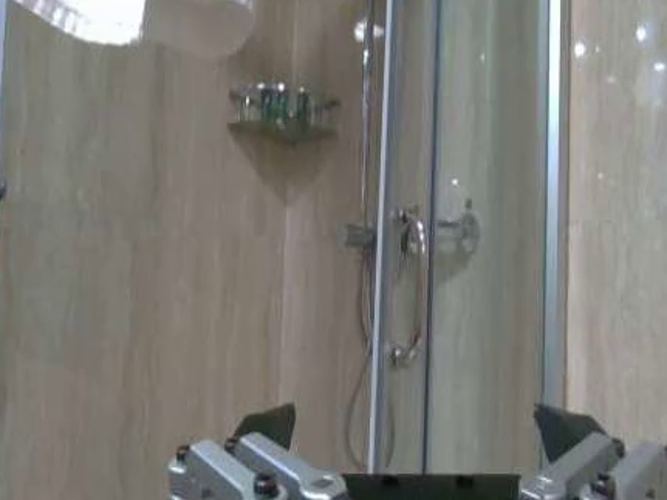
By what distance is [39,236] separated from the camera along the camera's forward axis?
1.168 m

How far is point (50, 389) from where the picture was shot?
118.0 cm

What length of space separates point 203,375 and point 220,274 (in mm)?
210

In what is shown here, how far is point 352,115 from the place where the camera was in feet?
4.602

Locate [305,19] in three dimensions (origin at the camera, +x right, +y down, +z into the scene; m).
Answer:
(-0.082, -0.534, 1.579)

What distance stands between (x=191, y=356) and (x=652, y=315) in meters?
1.099

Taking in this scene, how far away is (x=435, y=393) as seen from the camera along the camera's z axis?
1153 millimetres

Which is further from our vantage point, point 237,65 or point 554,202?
point 237,65

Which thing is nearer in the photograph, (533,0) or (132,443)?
(533,0)

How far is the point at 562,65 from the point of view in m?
0.881

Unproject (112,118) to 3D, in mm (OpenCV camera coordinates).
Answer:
(-523, -236, 1269)

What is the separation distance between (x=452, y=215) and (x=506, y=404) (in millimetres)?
335

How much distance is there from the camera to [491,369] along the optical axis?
1050 mm

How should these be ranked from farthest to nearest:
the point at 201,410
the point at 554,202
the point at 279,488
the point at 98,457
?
the point at 201,410
the point at 98,457
the point at 554,202
the point at 279,488

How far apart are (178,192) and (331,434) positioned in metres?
0.627

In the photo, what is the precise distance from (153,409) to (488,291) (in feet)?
2.826

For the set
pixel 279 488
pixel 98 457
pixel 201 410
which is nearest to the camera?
pixel 279 488

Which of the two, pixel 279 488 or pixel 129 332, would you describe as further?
pixel 129 332

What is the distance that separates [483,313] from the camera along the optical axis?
1071 millimetres

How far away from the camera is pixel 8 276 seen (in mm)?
1129

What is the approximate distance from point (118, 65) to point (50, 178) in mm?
257

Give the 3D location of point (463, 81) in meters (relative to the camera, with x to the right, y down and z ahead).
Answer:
(0.296, -0.287, 1.119)

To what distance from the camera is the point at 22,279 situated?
1145 millimetres
